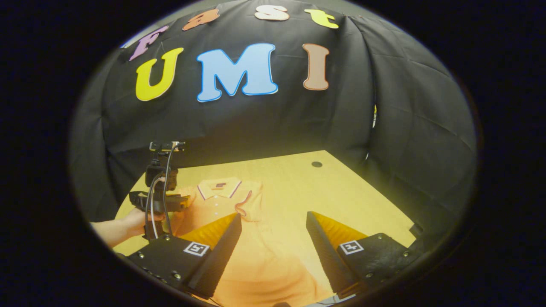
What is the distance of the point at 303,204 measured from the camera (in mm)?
412

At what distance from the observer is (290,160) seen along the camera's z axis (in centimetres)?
67.5

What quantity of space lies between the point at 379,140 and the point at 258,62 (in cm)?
75.3

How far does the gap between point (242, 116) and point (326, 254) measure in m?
0.593

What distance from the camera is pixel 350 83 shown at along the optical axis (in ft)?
1.827

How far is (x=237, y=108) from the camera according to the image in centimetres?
53.8

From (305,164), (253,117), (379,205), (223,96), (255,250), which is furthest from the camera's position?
(305,164)

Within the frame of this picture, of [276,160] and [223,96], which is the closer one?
[223,96]

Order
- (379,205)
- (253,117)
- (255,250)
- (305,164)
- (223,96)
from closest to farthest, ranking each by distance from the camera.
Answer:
(255,250), (379,205), (223,96), (253,117), (305,164)

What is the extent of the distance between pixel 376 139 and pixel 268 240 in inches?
29.93

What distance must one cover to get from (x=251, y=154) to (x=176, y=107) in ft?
1.487

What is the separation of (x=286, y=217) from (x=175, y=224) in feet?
1.154

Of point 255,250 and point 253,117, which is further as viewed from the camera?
point 253,117

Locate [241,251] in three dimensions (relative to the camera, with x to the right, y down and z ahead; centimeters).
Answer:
(-7.9, 26.4, 25.5)

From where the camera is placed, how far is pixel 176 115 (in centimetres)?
47.8

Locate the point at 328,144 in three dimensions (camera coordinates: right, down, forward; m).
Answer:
(0.319, -0.083, 0.749)

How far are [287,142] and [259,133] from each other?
0.155 metres

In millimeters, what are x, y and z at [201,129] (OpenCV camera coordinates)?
(-323, -140, 541)

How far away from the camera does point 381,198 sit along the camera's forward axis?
38.1 cm

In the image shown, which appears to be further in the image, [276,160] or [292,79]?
[276,160]

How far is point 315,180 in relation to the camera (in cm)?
52.8

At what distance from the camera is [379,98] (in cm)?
52.5

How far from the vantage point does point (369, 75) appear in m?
0.511
